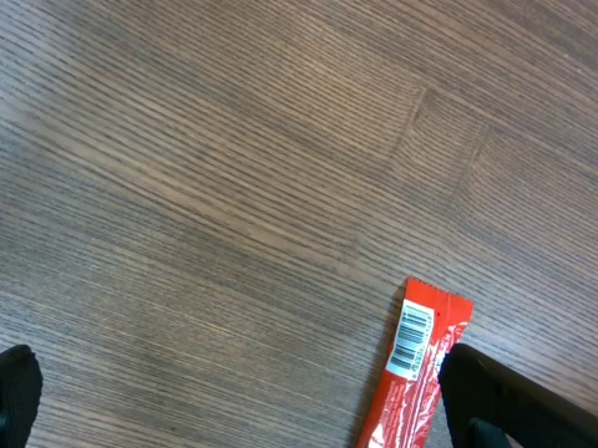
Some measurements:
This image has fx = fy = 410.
Hey, is the hand aimed at the red stick pack at (436,311) to within about 0.05 metres? Return a boolean.
False
What's the along-axis gap between the gripper tips and the red stick pack at (436,311)? Round it.
About 0.08 metres
